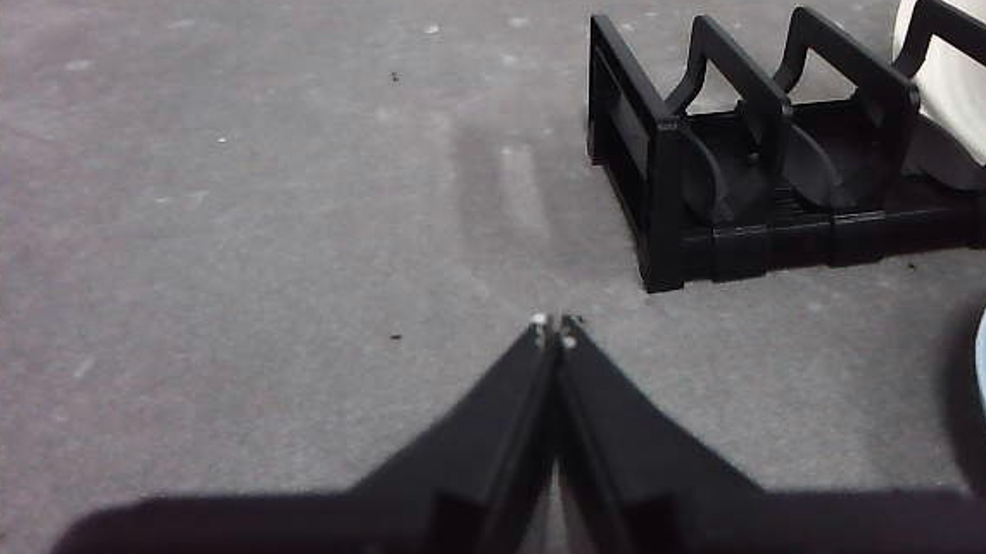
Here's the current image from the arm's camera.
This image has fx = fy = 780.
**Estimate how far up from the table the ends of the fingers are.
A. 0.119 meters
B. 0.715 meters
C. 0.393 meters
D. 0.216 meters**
A.

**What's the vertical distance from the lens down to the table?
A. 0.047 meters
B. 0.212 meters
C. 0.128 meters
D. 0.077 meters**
B.

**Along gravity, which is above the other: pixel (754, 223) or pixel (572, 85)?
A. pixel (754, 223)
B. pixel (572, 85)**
A.

